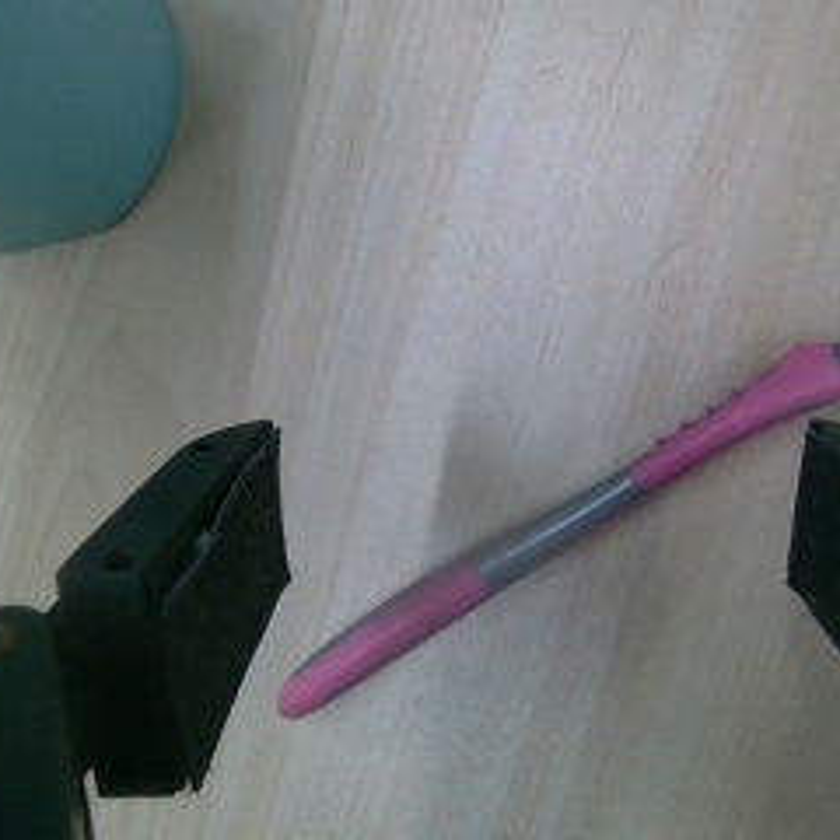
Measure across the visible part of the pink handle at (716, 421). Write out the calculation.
Physical size ≈ 3.3 cm
Endpoints: (646, 455), (835, 365)
Size in pixels = √((835 − 646)² + (455 − 365)²) = 209 px
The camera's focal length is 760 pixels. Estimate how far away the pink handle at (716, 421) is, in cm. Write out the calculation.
Depth = focal length × physical size ÷ size in pixels = 760 × 3.3 ÷ 209 = 12.0 cm
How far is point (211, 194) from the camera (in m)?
0.159
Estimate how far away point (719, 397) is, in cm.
13.6
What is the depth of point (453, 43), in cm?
14.8
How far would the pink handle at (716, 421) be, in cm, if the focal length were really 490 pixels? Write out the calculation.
Depth = focal length × physical size ÷ size in pixels = 490 × 3.3 ÷ 209 = 7.7 cm
